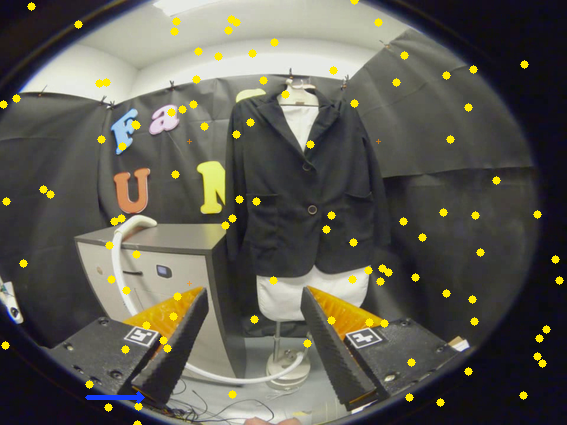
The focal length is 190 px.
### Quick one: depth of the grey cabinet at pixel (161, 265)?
Roughly 0.377 m

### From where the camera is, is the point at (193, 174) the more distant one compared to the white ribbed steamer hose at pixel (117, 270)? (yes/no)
Yes

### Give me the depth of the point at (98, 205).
Roughly 0.827 m

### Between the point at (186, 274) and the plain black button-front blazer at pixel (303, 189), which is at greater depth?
The plain black button-front blazer at pixel (303, 189)

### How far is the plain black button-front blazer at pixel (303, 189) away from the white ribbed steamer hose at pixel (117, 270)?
Roughly 0.528 m

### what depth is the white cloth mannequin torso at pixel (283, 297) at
Roughly 0.506 m

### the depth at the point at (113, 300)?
Roughly 0.370 m

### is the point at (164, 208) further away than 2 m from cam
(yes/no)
No

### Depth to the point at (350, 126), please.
Roughly 0.518 m

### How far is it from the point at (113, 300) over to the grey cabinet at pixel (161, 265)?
Roughly 0.333 m

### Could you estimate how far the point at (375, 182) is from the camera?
Roughly 0.545 m

